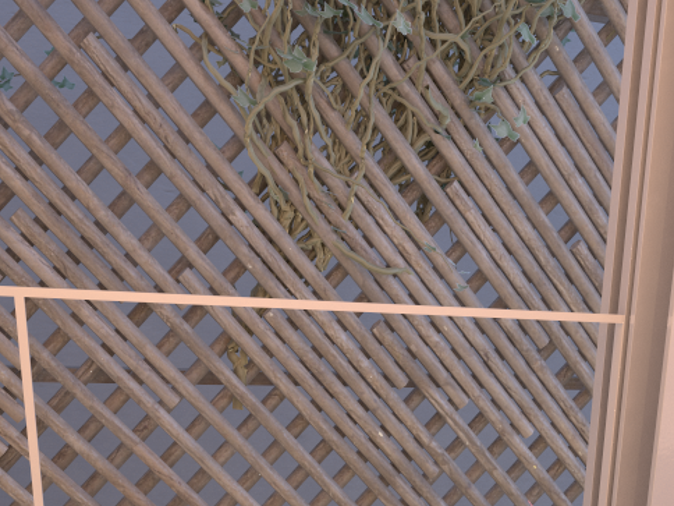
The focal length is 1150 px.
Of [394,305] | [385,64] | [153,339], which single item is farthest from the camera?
[153,339]

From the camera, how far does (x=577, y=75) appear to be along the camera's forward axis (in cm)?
284

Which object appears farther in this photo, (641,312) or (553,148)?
(553,148)

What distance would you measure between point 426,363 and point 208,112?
65 cm

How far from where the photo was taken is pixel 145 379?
2.53 metres

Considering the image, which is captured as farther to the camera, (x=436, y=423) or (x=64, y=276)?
(x=436, y=423)

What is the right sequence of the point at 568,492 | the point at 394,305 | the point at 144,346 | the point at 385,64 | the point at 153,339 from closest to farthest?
the point at 394,305, the point at 144,346, the point at 385,64, the point at 568,492, the point at 153,339

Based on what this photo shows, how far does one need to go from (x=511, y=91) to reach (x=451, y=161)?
19 cm

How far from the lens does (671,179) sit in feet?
3.92

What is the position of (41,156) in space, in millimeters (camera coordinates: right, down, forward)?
(-545, -149, 2484)

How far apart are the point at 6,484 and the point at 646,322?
1.62m

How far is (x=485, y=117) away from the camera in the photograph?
9.30 ft

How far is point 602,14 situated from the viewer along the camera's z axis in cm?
298

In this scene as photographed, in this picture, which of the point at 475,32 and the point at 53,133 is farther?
the point at 475,32

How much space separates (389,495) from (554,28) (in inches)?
41.2

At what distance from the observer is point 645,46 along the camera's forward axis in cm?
122

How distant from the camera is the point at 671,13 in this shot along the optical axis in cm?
119

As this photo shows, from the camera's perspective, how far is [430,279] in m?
2.73

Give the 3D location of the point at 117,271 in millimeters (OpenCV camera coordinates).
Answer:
(-431, 43, 2520)

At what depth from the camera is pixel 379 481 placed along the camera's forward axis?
269 centimetres

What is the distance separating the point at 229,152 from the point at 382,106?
1.08 feet

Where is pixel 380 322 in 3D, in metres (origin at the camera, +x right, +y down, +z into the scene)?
(0.09, 0.14, 2.69)

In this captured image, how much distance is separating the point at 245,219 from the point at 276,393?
1.16 ft
